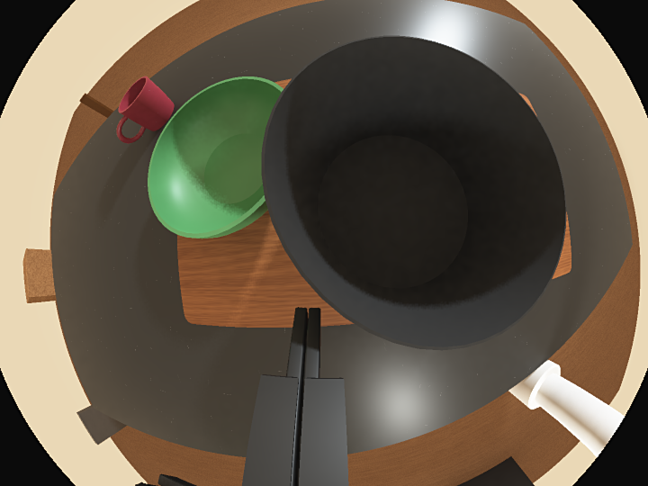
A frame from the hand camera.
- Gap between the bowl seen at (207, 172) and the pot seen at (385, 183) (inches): 0.4 in
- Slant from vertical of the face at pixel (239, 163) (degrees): 90 deg
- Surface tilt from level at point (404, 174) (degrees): 0 deg
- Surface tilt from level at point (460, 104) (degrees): 86 deg
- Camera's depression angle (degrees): 84 deg
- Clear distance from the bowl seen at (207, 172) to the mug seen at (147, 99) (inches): 4.4 in
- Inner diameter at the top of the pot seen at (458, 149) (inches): 7.8 in
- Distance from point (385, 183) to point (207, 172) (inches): 8.9 in
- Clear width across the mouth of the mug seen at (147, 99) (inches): 2.7 in
